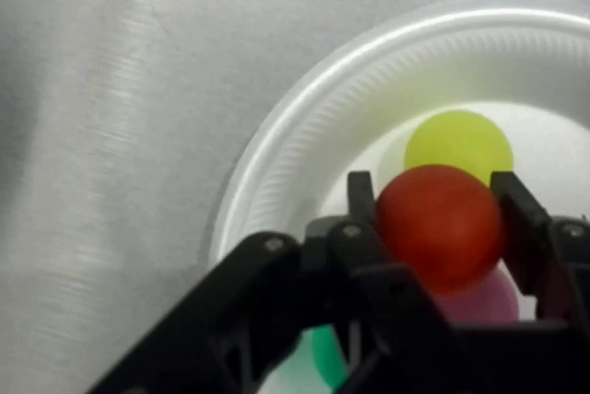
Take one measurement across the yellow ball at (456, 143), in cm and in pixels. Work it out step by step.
Physical span ≈ 4.1 cm
Edges: (411, 134), (511, 154)
Span in the image = √((511 − 411)² + (154 − 134)²) = 102 px
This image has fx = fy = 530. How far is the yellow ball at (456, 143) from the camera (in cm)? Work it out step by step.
Distance = focal length × physical span / span in the image = 530 × 4.1 / 102 = 21.3 cm
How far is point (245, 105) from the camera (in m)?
0.220
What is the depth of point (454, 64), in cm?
20.4
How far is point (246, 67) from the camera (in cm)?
22.0
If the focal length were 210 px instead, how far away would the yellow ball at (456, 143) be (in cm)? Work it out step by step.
Distance = focal length × physical span / span in the image = 210 × 4.1 / 102 = 8.4 cm
